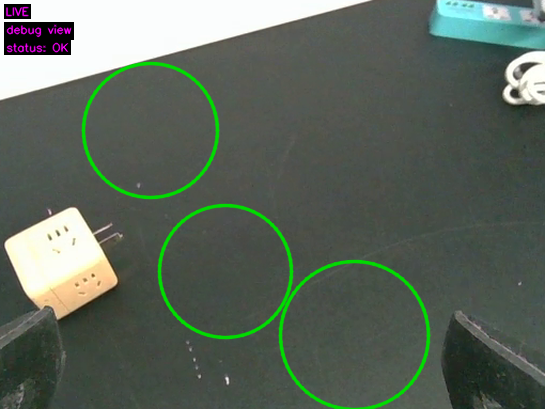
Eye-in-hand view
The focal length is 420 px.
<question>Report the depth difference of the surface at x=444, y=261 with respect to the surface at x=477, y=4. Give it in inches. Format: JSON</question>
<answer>{"result_in": -8.2}</answer>
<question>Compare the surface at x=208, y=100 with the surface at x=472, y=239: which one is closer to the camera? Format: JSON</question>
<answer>{"result": "surface at x=472, y=239"}</answer>
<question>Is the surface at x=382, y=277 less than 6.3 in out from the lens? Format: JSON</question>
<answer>{"result": false}</answer>
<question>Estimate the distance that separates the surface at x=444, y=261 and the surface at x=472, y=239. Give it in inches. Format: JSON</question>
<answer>{"result_in": 1.6}</answer>
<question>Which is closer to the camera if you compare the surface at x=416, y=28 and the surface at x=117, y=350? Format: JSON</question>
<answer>{"result": "surface at x=117, y=350"}</answer>
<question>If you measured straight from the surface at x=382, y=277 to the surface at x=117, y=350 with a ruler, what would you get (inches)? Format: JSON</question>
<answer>{"result_in": 8.7}</answer>
